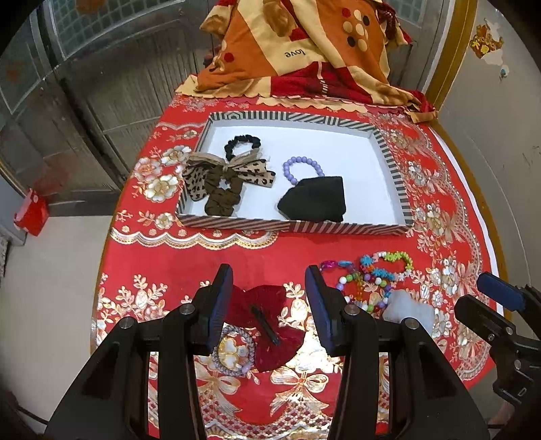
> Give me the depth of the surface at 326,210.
22.8 cm
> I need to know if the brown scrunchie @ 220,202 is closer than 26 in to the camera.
Yes
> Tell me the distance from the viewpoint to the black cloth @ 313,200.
23.8 cm
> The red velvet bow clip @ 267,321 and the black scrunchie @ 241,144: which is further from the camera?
The black scrunchie
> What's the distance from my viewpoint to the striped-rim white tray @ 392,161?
30.7 cm
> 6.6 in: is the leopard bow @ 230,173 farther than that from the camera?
Yes
